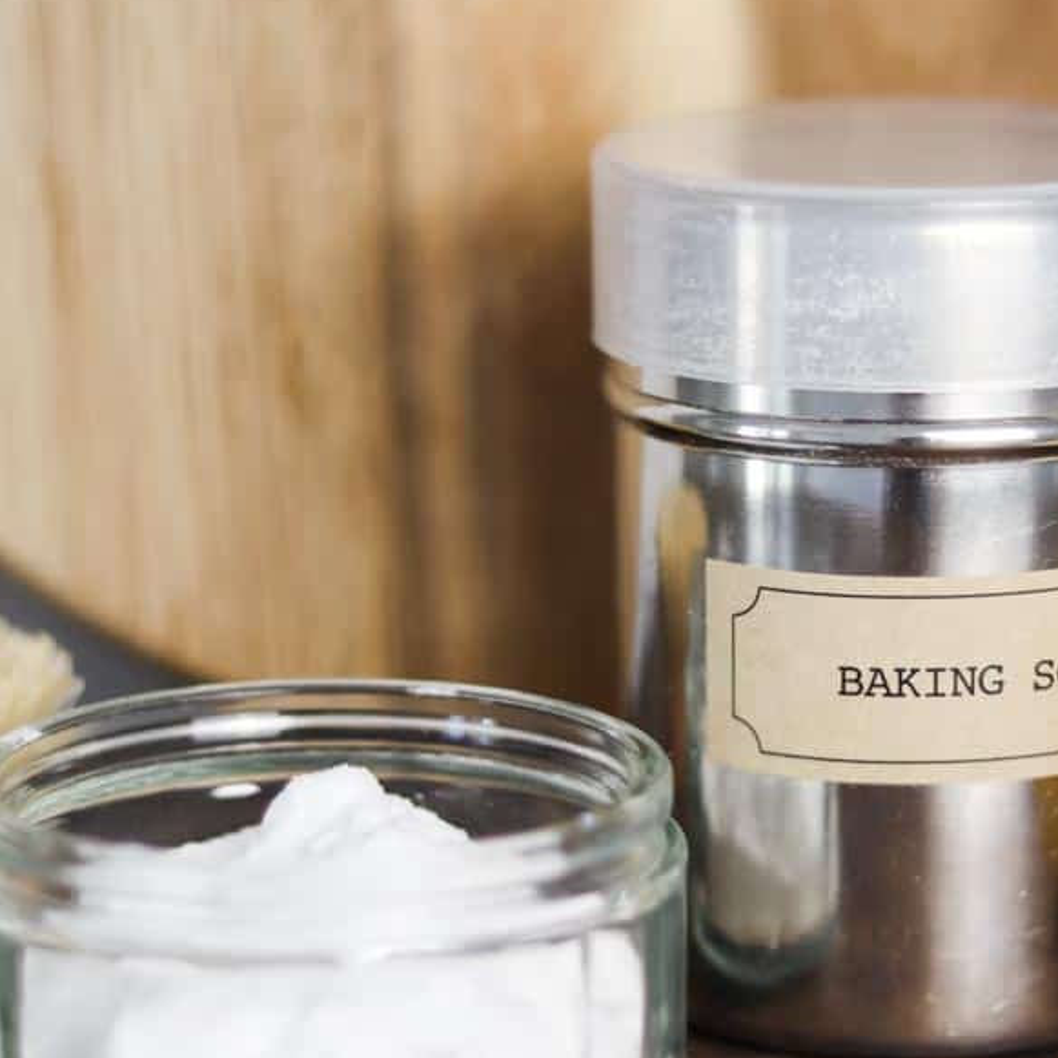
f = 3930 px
(1) In the actual world, the stainless steel shaker at [916, 552] is how far from the shaker neck at [909, 410] in inches? Digits only.
Solution: 0.6
